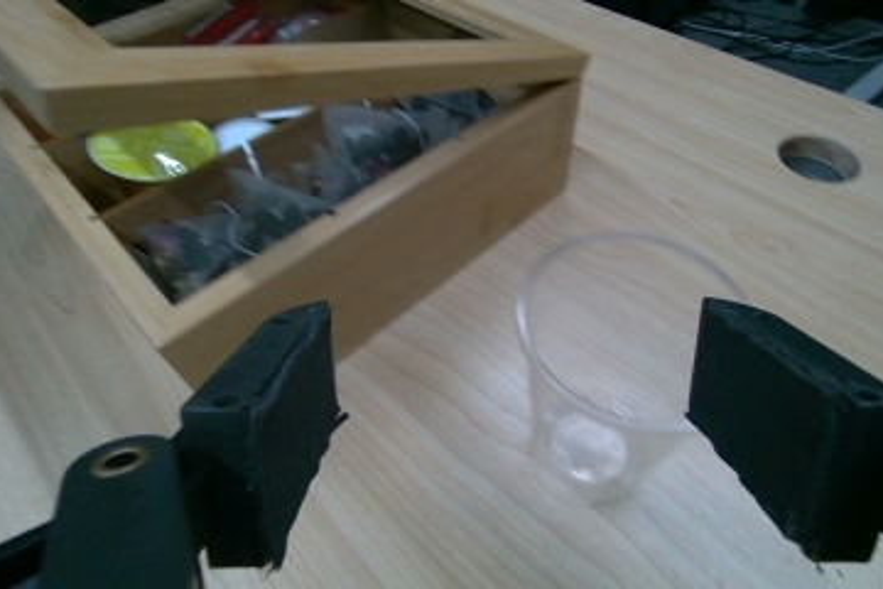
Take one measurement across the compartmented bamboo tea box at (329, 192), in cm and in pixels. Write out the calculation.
True size ≈ 25.3 cm
Edges: (40, 192), (558, 192)
Apparent size = 558 − 40 = 518 px
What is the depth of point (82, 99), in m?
0.123
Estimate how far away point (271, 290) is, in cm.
19.7
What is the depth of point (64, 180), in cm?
22.9
